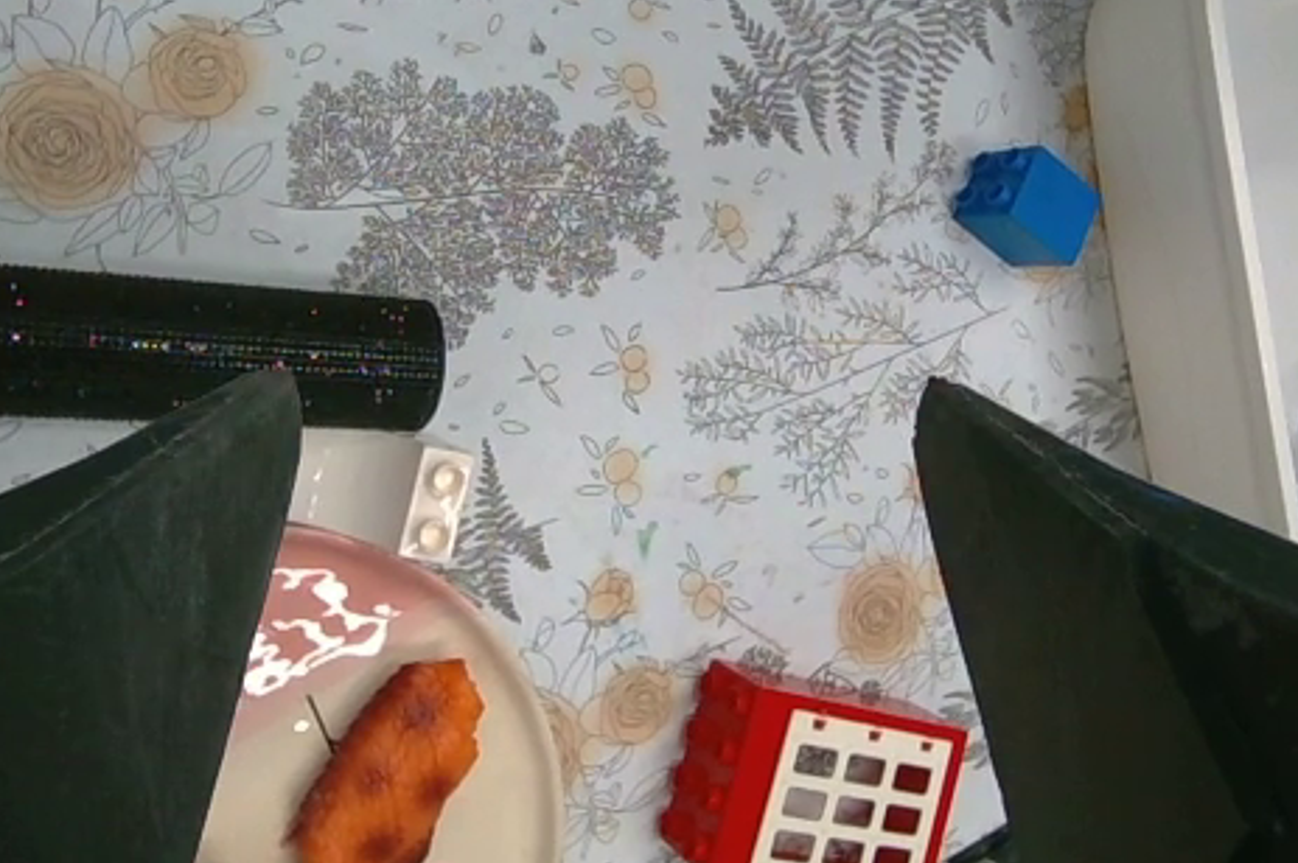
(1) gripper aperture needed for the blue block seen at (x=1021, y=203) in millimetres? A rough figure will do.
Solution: 53
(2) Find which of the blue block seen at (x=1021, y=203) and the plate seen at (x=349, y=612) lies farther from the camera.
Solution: blue block
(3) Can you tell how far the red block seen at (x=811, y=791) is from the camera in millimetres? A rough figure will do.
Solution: 365
